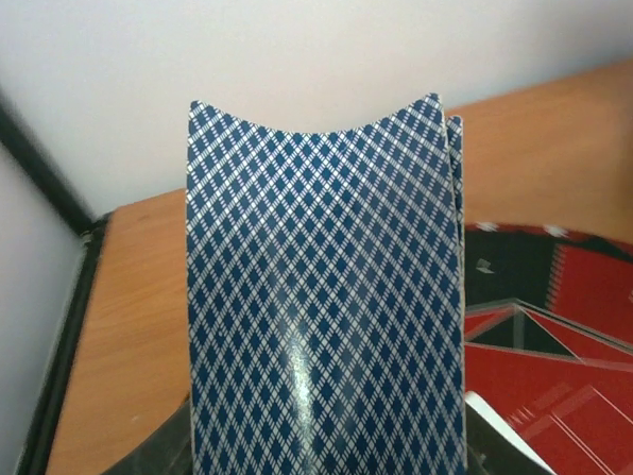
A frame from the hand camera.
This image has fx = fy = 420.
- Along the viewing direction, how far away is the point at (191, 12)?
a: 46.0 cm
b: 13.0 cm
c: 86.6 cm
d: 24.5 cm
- a
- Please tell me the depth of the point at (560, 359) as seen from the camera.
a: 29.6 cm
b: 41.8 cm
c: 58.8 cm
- a
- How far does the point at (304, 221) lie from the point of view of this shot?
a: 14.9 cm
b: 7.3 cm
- b
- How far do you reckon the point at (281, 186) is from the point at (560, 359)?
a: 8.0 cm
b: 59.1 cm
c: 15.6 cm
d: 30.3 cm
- d
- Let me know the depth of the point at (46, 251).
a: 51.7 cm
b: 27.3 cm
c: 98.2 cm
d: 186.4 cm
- a
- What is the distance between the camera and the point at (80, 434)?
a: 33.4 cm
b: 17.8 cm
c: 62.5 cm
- a
